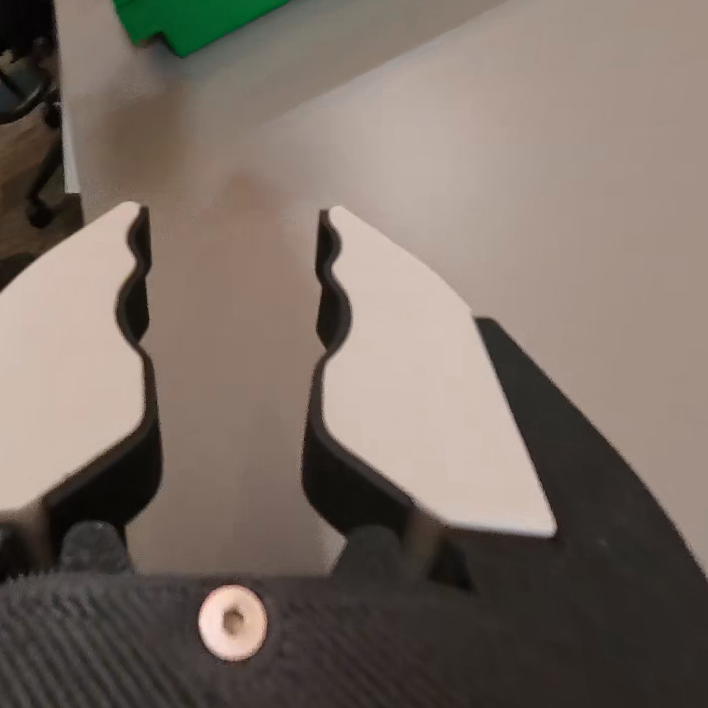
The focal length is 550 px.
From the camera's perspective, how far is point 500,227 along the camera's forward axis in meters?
0.22

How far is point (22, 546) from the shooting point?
0.204ft

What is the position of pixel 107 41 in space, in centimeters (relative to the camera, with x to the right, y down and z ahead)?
(-17.2, -22.2, 33.1)

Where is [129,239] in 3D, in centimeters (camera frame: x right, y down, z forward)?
(-4.6, -2.4, 10.4)

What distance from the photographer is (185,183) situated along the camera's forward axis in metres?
0.26

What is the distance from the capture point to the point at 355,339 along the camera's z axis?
9.2cm

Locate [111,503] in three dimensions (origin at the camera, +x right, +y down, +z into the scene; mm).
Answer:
(-32, 19, 72)

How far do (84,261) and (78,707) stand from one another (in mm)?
71

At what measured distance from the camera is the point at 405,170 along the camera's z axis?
0.24m

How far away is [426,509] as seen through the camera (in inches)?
2.86

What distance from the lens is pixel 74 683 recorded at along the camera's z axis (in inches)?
1.93

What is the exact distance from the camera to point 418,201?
231 mm

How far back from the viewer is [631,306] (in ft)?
0.66
